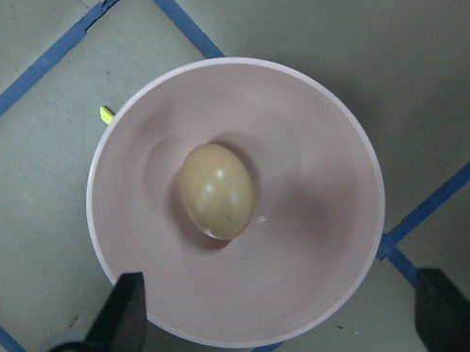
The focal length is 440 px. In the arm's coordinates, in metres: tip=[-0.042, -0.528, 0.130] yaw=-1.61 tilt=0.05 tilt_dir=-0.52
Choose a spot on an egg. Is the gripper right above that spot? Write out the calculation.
Egg: pixel (215, 185)
Spot straight below the gripper: (259, 200)
Offset right in the image: about -0.026 m
Offset up in the image: about 0.017 m
Image right, in the arm's axes = (cos(yaw), sin(yaw)) = (cos(-1.61), sin(-1.61)) = (-0.039, -0.999)
Image up, in the arm's axes = (-sin(yaw), cos(yaw)) = (0.999, -0.039)
Move = offset right * image right + offset up * image up = -0.026 * (-0.039, -0.999) + 0.017 * (0.999, -0.039) = (0.018, 0.025) m
New position = tip + move = (-0.042, -0.528) + (0.018, 0.025) = (-0.024, -0.503) m
Distance to move = sqrt(0.018^2 + 0.025^2) = 0.031 m
Lined up (within 0.02 m)? 0.031 >= 0.02, so no
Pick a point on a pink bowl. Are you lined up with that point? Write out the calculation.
Pink bowl: pixel (256, 290)
Spot straight below the gripper: (259, 200)
Offset right in the image: about -0.004 m
Offset up in the image: about -0.045 m
Image right, in the arm's axes = (cos(yaw), sin(yaw)) = (cos(-1.61), sin(-1.61)) = (-0.039, -0.999)
Image up, in the arm's axes = (-sin(yaw), cos(yaw)) = (0.999, -0.039)
Move = offset right * image right + offset up * image up = -0.004 * (-0.039, -0.999) + (-0.045) * (0.999, -0.039) = (-0.045, 0.006) m
New position = tip + move = (-0.042, -0.528) + (-0.045, 0.006) = (-0.087, -0.522) m
Distance to move = sqrt((-0.045)^2 + 0.006^2) = 0.045 m
Lined up (within 0.02 m)? 0.045 >= 0.02, so no
